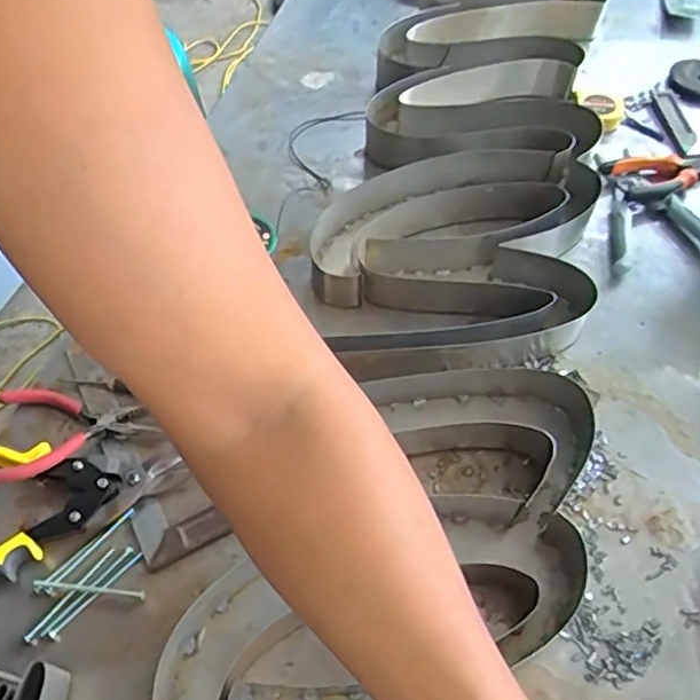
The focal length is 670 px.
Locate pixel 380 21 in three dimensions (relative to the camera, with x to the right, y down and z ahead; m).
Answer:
(0.044, -0.470, 0.963)

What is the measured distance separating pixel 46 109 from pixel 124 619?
433 millimetres

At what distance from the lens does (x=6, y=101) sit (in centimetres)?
19.1

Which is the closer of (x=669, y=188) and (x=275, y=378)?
(x=275, y=378)

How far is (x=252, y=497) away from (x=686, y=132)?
81.7 centimetres

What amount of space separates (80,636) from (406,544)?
1.106 ft

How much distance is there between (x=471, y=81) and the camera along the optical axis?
914 millimetres

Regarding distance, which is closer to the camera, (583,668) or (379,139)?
(583,668)

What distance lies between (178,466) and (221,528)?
7.0 centimetres

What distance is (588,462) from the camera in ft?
1.949

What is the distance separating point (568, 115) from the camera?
0.814 metres

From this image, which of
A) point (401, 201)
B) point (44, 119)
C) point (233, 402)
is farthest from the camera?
point (401, 201)

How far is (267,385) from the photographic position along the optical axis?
0.283 meters

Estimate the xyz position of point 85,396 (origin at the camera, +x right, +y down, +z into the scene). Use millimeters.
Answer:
(-249, 44, 621)

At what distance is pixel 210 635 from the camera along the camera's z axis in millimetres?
504

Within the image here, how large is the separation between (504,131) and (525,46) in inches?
6.46

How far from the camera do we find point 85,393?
62.4 centimetres

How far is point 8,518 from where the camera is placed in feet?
1.849

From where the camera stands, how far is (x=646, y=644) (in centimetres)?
51.2

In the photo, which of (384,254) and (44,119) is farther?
(384,254)

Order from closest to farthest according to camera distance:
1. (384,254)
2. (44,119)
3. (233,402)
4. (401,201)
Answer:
(44,119) → (233,402) → (384,254) → (401,201)

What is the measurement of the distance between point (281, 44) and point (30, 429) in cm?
66.8

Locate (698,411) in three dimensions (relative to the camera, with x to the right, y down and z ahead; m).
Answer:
(0.330, 0.059, 0.639)
